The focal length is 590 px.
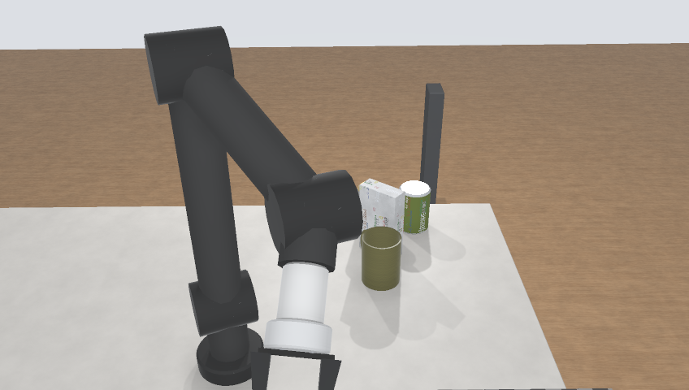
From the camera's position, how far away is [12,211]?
1516 millimetres

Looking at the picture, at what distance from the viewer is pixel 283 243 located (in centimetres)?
69.5

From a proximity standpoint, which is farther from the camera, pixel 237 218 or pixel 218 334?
pixel 237 218

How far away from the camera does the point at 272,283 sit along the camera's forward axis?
49.52 inches

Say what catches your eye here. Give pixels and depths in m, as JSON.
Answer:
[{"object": "mug", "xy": [380, 260], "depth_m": 1.192}, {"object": "can", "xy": [416, 206], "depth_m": 1.367}]

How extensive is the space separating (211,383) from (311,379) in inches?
6.78

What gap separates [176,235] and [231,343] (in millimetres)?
493

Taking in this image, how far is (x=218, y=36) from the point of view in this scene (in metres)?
0.750

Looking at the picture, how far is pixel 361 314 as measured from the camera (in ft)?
3.847

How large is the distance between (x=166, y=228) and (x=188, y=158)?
0.682 m

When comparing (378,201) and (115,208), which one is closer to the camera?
(378,201)

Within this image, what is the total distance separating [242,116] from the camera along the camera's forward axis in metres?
0.724

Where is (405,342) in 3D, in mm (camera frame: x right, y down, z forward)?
(115, 276, 1104)

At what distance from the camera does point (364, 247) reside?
1.202m

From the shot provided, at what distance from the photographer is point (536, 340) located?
1107 millimetres

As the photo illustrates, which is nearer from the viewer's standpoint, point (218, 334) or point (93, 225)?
point (218, 334)

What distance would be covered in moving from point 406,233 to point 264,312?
41.3 centimetres

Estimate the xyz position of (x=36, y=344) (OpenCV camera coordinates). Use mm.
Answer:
(-577, 281, 1107)
